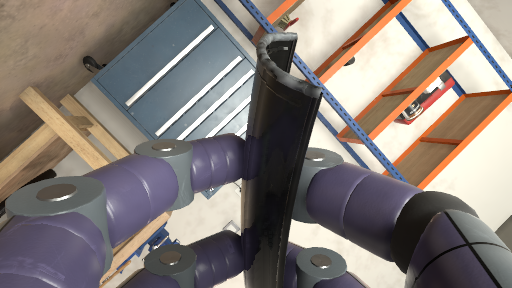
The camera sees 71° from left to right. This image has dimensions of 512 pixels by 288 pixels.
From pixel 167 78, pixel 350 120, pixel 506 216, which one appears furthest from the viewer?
pixel 506 216

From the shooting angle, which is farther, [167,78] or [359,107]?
[359,107]

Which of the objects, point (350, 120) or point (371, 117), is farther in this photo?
point (371, 117)

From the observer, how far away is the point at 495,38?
2.584 metres

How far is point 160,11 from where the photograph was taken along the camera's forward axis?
2.165 metres

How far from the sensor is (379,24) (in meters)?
1.990

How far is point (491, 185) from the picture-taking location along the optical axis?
2652 millimetres

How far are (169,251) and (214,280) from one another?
0.069 feet

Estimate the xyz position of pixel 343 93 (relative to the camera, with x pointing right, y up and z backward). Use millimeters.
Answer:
(594, 343, -2452)

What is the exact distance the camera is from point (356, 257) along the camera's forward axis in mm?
2539

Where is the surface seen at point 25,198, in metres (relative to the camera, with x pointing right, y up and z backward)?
(-0.053, -0.012, -0.083)

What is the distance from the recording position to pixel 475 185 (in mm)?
2634

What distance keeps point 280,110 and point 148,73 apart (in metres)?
1.842

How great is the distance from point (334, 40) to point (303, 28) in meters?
0.226

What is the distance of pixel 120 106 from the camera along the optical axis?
71.49 inches

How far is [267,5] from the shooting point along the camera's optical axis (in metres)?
2.345

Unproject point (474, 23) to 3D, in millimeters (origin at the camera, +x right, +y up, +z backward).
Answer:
(1545, 852, -2554)

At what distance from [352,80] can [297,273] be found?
2455mm

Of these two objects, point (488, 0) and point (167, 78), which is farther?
point (488, 0)

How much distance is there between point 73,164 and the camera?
2.240m

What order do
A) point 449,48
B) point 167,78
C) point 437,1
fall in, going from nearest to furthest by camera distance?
1. point 167,78
2. point 449,48
3. point 437,1

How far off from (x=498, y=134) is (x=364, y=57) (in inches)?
45.95

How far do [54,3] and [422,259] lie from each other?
4.931 ft
